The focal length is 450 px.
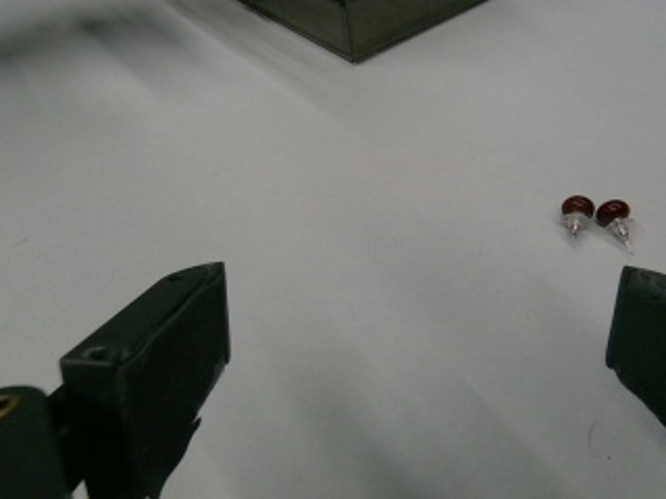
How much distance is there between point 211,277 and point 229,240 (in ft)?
0.349

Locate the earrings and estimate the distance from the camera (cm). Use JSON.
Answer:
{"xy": [577, 208], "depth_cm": 15.9}

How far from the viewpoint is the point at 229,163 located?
223 millimetres

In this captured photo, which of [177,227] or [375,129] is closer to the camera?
[177,227]

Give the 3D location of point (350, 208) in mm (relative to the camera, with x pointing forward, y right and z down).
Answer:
(189, 8, -17)

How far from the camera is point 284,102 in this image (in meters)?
0.249

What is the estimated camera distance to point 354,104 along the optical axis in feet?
0.778

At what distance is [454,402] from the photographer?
5.12 inches

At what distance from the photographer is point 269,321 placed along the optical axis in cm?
16.0

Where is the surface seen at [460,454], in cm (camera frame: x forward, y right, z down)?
(12.1, 3.5, 5.6)

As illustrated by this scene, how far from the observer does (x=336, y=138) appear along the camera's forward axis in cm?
22.2

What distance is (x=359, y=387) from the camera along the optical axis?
5.46 inches

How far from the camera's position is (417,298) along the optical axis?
155 mm

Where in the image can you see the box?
[359, 21]

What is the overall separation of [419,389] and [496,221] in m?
0.074

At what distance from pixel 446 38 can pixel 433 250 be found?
16.6cm

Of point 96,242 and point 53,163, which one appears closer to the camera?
point 96,242

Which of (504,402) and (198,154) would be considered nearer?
(504,402)

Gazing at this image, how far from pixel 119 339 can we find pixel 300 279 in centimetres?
10.6
